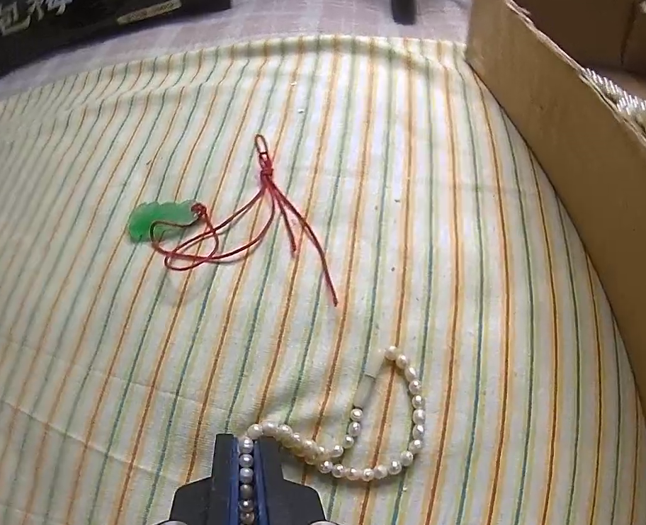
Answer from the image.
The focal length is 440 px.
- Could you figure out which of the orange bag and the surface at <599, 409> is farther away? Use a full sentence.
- This image doesn't seem to have an orange bag in it.
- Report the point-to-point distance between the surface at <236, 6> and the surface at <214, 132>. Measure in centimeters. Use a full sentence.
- The surface at <236, 6> and the surface at <214, 132> are 15.3 centimeters apart.
